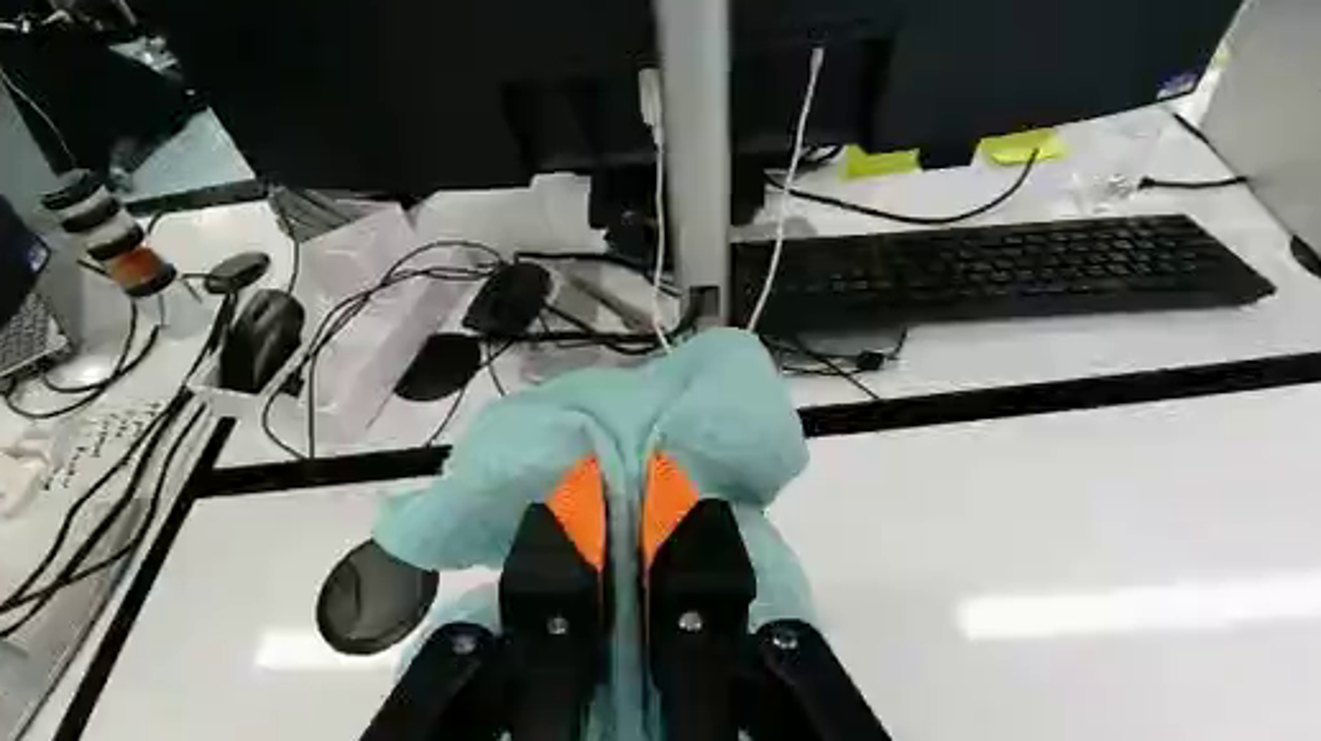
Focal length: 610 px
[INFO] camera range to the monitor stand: 0.315 metres
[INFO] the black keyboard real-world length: 0.389 metres
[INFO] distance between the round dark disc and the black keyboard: 0.562 metres
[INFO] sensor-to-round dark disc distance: 0.424 metres
